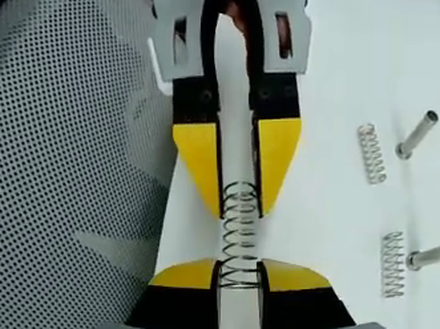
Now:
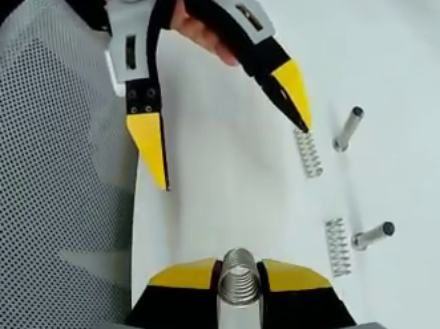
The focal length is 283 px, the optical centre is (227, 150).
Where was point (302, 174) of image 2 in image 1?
[364, 179]
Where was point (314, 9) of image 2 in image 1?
[378, 10]
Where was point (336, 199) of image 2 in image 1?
[397, 211]
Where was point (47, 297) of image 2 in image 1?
[53, 283]
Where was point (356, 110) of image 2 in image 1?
[431, 114]
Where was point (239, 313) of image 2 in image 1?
out of view
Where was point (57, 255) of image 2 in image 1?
[72, 236]
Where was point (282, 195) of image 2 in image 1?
[340, 200]
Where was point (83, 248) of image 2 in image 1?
[104, 232]
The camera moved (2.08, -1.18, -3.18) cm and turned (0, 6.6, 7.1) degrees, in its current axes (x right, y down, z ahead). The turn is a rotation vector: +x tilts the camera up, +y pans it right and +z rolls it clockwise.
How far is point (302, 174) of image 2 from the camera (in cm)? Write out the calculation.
In image 1: (364, 179)
Lens distortion: too large to triangulate
Depth: about 27.0 cm
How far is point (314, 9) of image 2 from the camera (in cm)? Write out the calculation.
In image 1: (378, 10)
Lens distortion: too large to triangulate
Depth: about 41.3 cm
